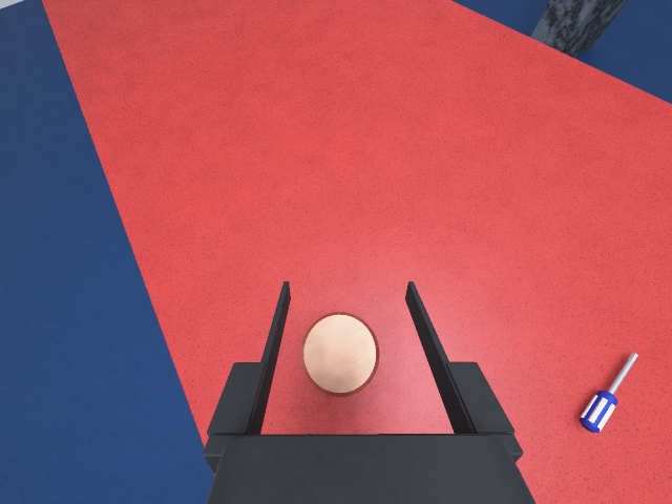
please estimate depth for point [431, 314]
about 301 millimeters
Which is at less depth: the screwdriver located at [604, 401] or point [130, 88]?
the screwdriver located at [604, 401]
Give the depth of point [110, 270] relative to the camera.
about 1075 millimeters
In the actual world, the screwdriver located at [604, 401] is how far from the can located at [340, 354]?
about 264 millimeters
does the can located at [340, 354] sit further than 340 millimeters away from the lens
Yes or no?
no
